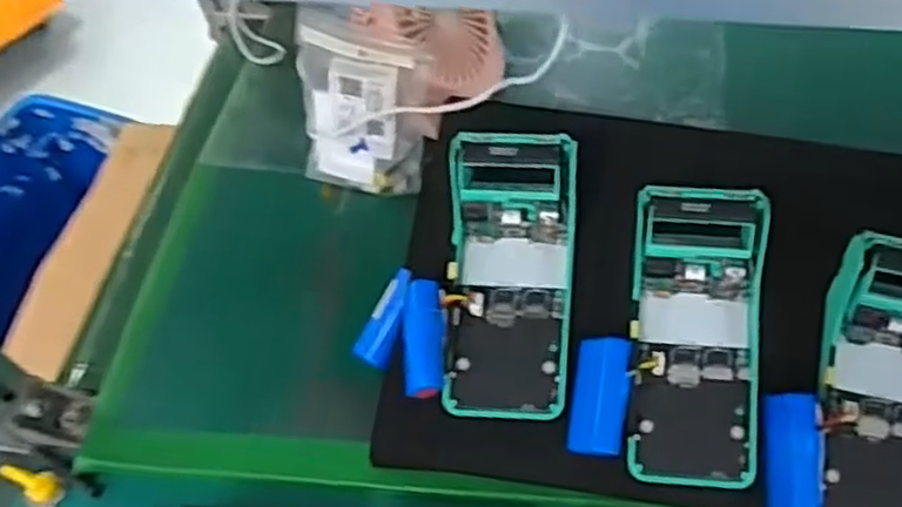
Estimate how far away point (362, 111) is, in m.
0.611
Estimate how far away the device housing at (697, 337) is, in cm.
49.9
